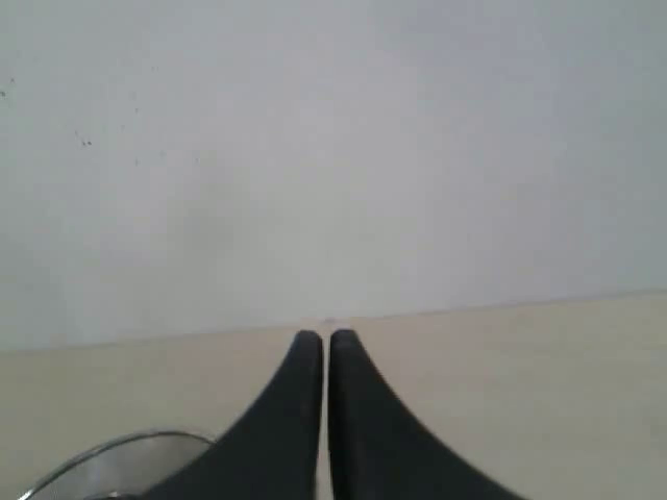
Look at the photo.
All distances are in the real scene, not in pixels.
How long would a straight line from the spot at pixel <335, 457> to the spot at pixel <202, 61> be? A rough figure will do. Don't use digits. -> sixty-one centimetres
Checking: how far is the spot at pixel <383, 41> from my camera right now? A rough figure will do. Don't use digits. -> fifty-eight centimetres
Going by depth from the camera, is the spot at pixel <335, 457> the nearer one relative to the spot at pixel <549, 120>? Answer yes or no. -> yes
